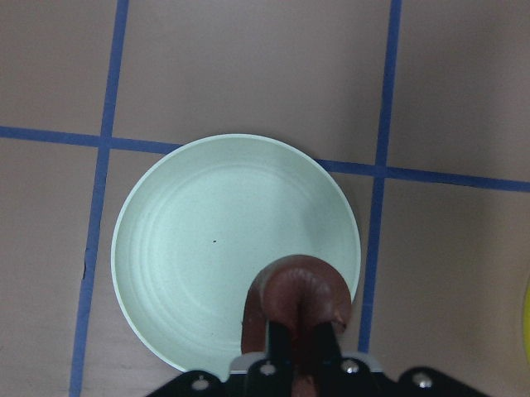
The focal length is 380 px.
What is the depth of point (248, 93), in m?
0.34
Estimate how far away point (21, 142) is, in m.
0.33
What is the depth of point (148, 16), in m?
0.33
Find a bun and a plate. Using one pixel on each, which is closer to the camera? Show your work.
Bun: pixel (302, 294), depth ≈ 15.8 cm
Plate: pixel (207, 247), depth ≈ 32.7 cm
Comparison: 15.8 < 32.7
Answer: bun
